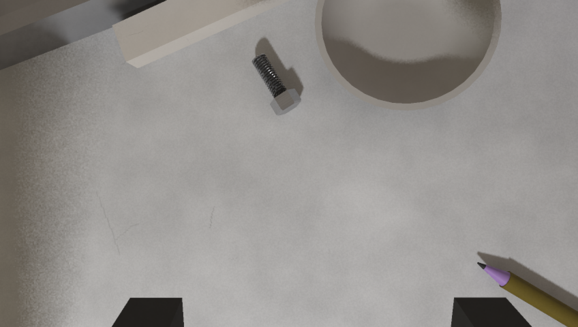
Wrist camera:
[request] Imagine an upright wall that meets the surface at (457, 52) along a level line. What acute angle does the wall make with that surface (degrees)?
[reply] 44°
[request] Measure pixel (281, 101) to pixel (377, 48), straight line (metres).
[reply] 0.054 m
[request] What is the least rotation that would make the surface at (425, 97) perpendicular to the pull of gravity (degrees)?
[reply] 64°
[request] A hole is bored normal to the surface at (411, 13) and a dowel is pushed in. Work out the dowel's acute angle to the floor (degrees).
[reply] 90°
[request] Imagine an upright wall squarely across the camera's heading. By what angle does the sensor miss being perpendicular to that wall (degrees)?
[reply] 6°
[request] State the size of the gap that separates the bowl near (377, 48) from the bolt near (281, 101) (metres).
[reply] 0.022 m
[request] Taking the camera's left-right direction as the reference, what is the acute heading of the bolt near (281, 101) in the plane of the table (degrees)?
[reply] 58°
